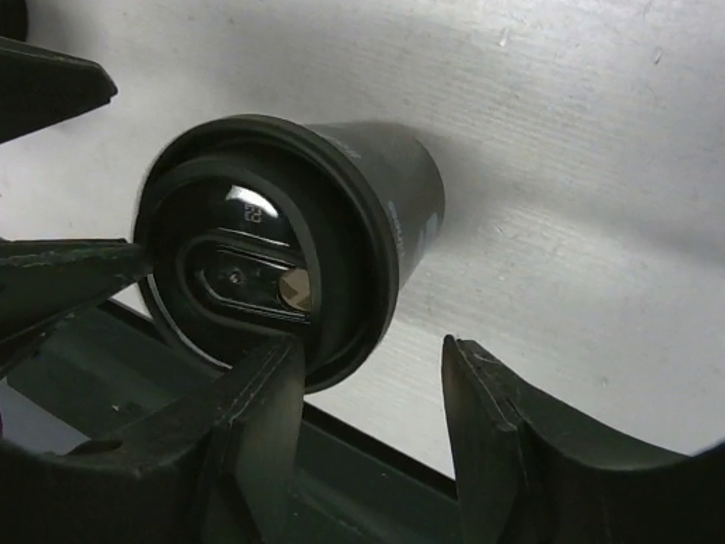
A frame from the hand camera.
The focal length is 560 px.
### Please estimate how far the spot at [33, 360] lies from the spot at [410, 151]. Use millimetres. No need to be exact. Digits only.
400

### So how far away from us is the spot at [410, 151] in this picture? Use millimetres. No need to be exact. Digits only.
212

### Say which is nearer to the lens: the spot at [555, 506] or the spot at [243, 14].
spot at [555, 506]

### what depth is the spot at [33, 360] at
Use millimetres. No need to be exact. Digits only.
460

### If you measured from the camera, would the spot at [593, 31] or the spot at [496, 451] be closer?
spot at [496, 451]

### what depth is the spot at [405, 329] at
Use millimetres. No need to be exact. Digits only.
276

